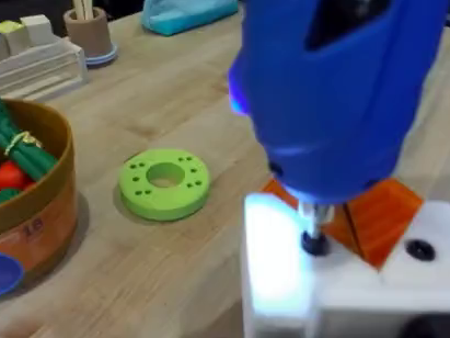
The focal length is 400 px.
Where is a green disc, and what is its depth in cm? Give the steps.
Location: (164, 176)
Endpoints: (119, 185), (208, 185)
Span in pixels = 208 - 119 = 89 px
Actual span: about 8.4 cm
Distance from the camera = focal length * actual span / span in pixels = 400 * 8.4 / 89 = 37.8 cm
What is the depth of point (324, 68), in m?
0.107
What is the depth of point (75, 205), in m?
0.327
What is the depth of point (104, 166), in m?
0.424
